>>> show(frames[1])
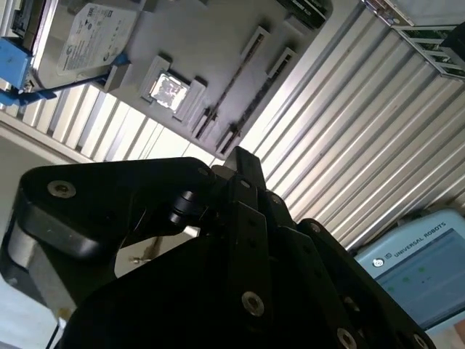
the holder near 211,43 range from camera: 31.3 cm.
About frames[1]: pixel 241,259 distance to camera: 7.4 cm.
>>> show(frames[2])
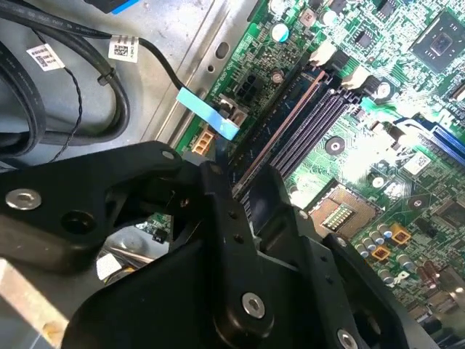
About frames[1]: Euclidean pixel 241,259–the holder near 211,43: 29.2 cm.
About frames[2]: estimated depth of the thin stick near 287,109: 13.4 cm.
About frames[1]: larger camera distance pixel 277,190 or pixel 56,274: Pixel 277,190.
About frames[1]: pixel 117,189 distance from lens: 8.4 cm.
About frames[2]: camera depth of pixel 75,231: 6.7 cm.
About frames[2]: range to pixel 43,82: 17.1 cm.
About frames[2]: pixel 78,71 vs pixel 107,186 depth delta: 8.8 cm.
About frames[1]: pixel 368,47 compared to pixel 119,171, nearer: Pixel 119,171.
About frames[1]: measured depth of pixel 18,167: 40.5 cm.
